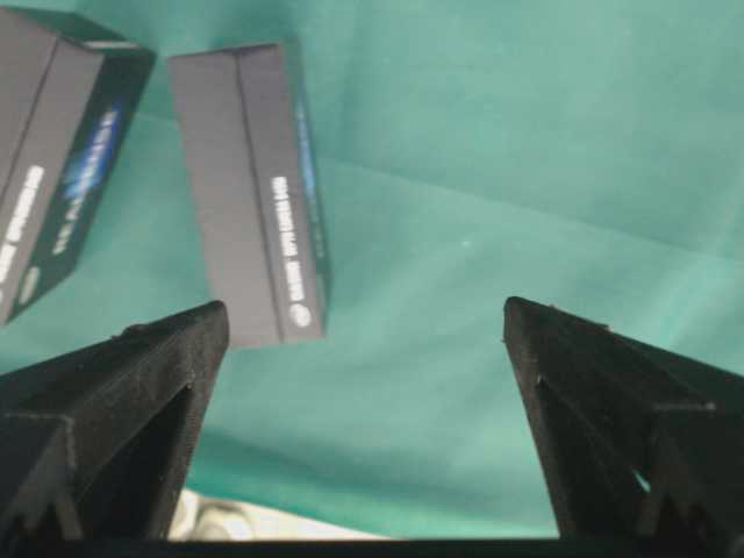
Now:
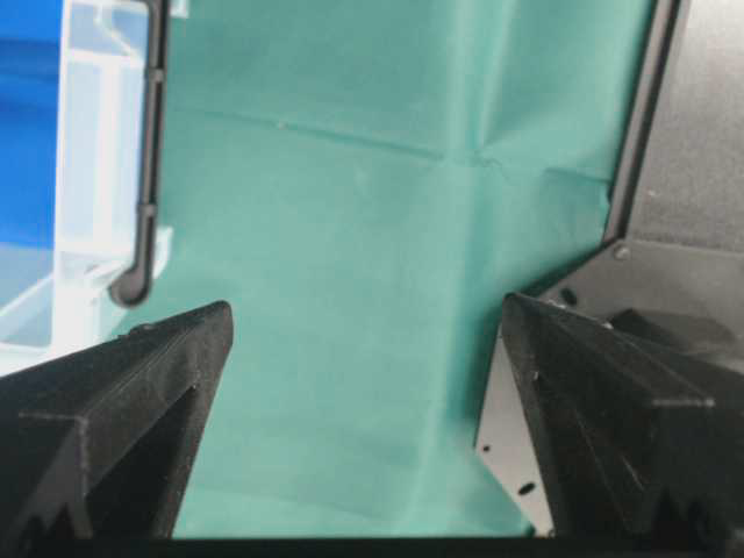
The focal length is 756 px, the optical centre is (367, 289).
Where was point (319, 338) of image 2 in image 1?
[657, 26]
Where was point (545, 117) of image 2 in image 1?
out of view
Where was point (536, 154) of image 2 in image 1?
out of view
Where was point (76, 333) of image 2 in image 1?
out of view
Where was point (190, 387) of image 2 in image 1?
on the gripper
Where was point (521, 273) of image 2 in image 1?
out of view
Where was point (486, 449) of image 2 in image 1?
out of view
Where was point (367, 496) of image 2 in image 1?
[670, 224]
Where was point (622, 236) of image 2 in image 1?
out of view
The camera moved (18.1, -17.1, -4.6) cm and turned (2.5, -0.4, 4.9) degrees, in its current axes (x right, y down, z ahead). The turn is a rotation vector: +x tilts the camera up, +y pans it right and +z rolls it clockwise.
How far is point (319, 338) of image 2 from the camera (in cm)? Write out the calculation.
Match in image 1: (657, 26)
Lens distortion: small
Without the rotation = (657, 26) rotated by (-2.5, 0.4, -4.9) degrees = (637, 38)
Shift in x = 637 - 319 = 318 px
Pixels from centre = 637 - 367 = 270 px
Depth = (focal length * move right - pixels from centre * move ahead) / shift = (756 * 18.1 - 270 * (-4.6)) / 318 = (13683.6 - (-1242)) / 318 = 14925.6 / 318 = 46.9 cm
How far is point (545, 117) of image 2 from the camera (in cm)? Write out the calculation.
Match in image 1: out of view, so can't triangulate
Estimated depth ~ 43.2 cm
